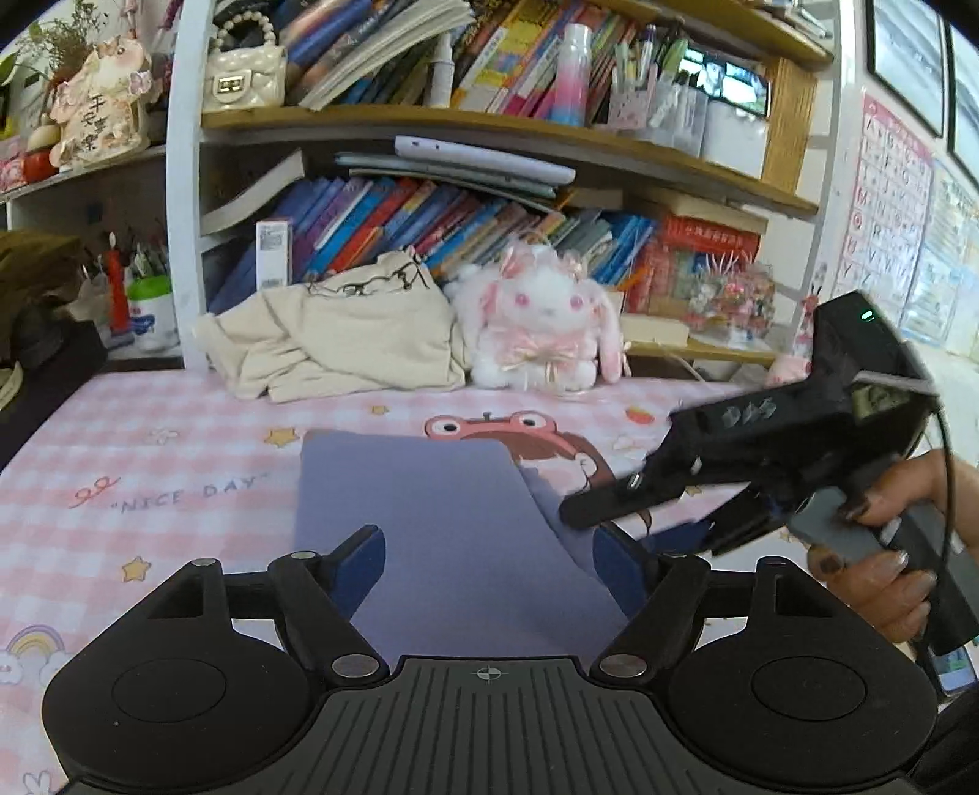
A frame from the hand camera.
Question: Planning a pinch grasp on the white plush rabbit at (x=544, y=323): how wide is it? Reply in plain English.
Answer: It's about 0.19 m across.

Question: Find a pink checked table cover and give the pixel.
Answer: (x=153, y=489)

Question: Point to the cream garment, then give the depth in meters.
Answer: (x=343, y=337), 0.51 m

